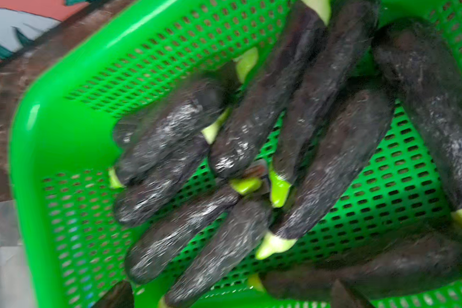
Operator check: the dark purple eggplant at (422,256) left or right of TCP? right
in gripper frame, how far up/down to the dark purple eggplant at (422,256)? 0.036m down
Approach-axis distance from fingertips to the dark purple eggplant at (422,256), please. approx. 0.049m
